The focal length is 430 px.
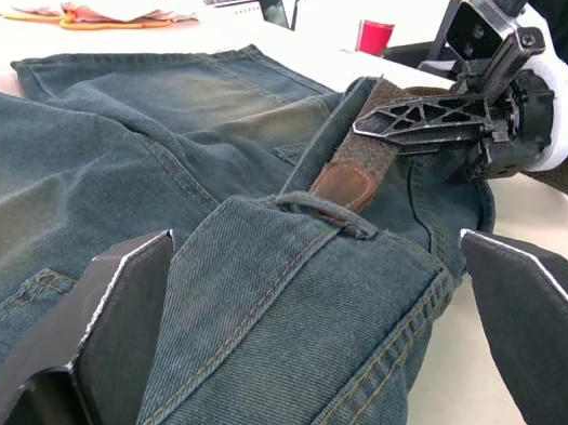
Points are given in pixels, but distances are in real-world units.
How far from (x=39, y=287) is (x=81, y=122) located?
0.512 ft

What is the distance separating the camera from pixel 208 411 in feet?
0.441

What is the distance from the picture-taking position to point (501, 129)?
239 millimetres

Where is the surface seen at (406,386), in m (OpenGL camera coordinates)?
(0.045, -0.065, -0.156)

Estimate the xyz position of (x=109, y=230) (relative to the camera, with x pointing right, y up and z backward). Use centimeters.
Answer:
(-8.7, -0.9, -21.1)

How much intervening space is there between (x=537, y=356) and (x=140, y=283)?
72 millimetres

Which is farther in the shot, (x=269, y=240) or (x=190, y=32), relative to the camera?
(x=190, y=32)

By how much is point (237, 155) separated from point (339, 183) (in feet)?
0.335

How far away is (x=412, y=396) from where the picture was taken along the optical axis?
0.542 feet

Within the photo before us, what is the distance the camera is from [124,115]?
306mm

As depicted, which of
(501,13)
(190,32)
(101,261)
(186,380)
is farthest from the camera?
(190,32)

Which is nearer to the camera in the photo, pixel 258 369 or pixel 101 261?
pixel 101 261

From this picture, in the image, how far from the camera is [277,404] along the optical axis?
137mm

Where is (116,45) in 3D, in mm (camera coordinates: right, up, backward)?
(-198, 197, -499)

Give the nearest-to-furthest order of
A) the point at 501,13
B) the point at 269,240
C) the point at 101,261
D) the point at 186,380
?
the point at 101,261
the point at 186,380
the point at 269,240
the point at 501,13

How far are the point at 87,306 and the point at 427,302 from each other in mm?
139

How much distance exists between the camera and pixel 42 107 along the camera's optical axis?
309 millimetres

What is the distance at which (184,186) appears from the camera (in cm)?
25.1

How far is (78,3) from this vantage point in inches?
21.07

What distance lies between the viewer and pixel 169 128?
0.325 m

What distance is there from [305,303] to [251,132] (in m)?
0.202

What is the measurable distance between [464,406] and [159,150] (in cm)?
22.0
